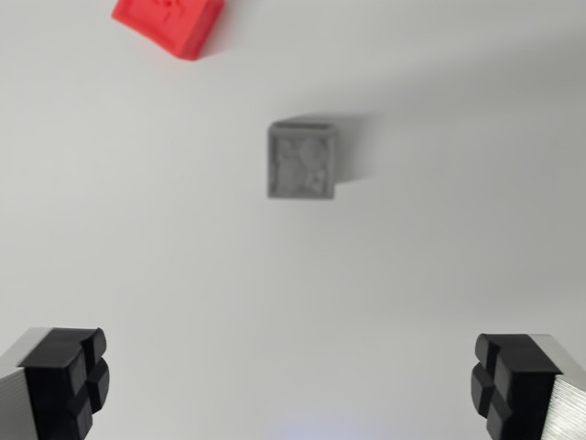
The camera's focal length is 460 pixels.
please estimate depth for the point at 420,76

~38.8 centimetres.

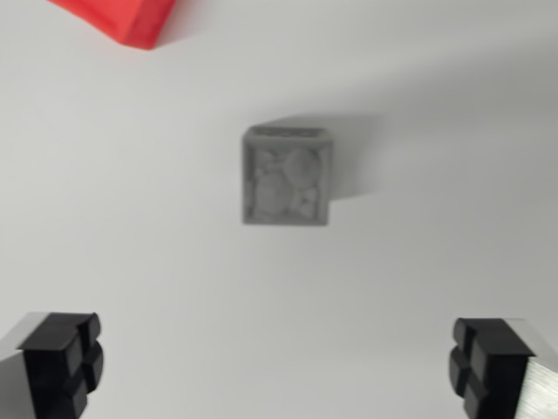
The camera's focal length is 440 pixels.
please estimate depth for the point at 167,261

~33.4 centimetres.

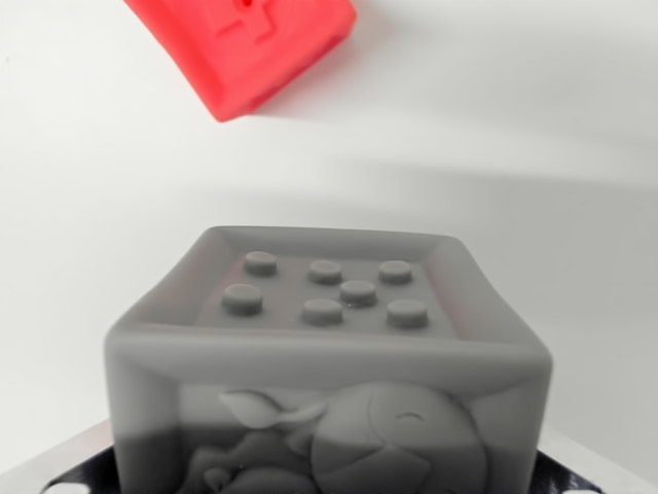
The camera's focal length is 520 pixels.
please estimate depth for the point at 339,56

~20.9 centimetres.

